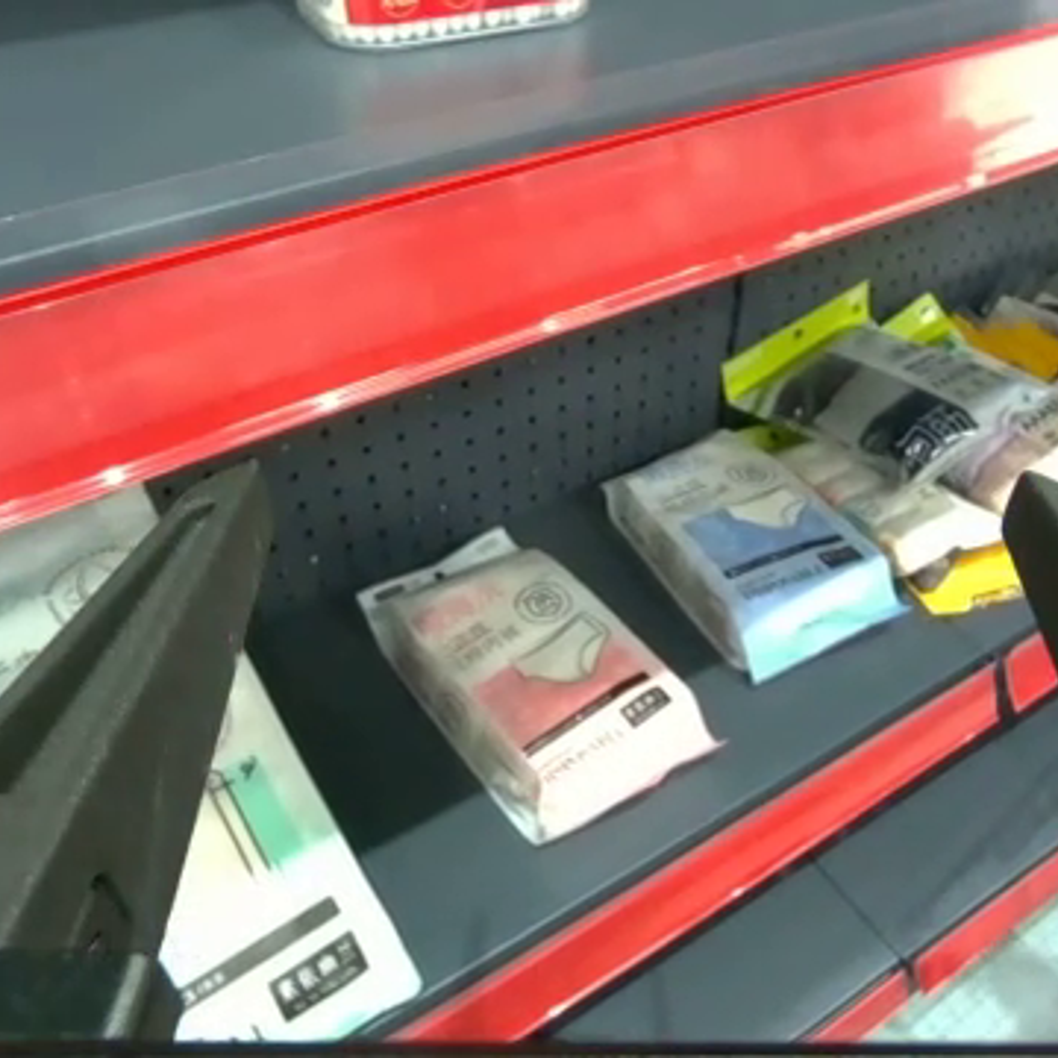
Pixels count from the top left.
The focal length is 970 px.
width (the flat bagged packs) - 130 mm.
